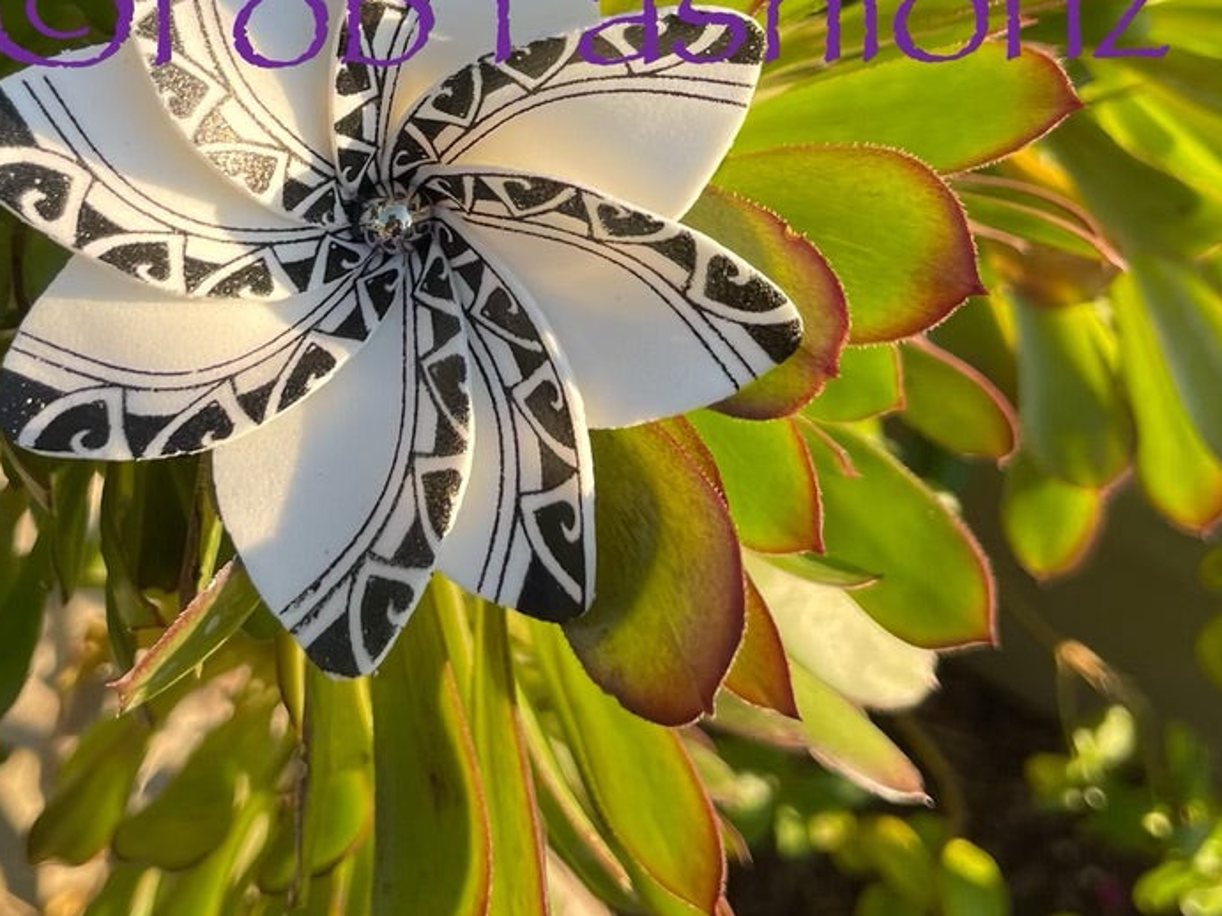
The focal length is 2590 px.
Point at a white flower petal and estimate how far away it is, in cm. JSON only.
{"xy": [359, 480], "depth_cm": 29.6}
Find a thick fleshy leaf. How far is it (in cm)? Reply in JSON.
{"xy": [510, 853], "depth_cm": 36.0}
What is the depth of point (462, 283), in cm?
30.5
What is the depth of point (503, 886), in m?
0.36
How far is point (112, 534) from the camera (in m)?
0.36
